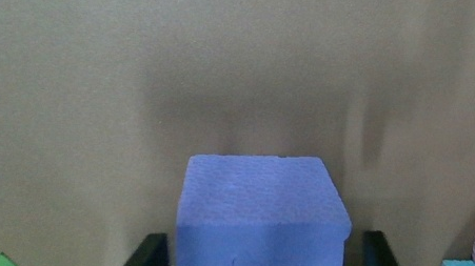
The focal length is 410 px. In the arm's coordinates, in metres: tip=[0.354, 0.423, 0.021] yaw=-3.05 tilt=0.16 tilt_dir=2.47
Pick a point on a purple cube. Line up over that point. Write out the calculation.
Purple cube: at (260, 246)
Where the gripper would land: (265, 244)
Offset right in the image ≈ -0.003 m
Offset up in the image ≈ 0.020 m
Image right, in the arm's axes = (cos(yaw), sin(yaw)) = (cos(-3.05), sin(-3.05)) = (-0.996, -0.091)
Image up, in the arm's axes = (-sin(yaw), cos(yaw)) = (0.091, -0.996)
Move = offset right * image right + offset up * image up = -0.003 * (-0.996, -0.091) + 0.020 * (0.091, -0.996) = (0.005, -0.020) m
Goal = tip + move = (0.354, 0.423) + (0.005, -0.020) = (0.359, 0.403) m
Length of the move = sqrt(0.005^2 + (-0.020)^2) = 0.021 m
Lined up before the move (within 0.02 m)? 0.021 >= 0.02, so no
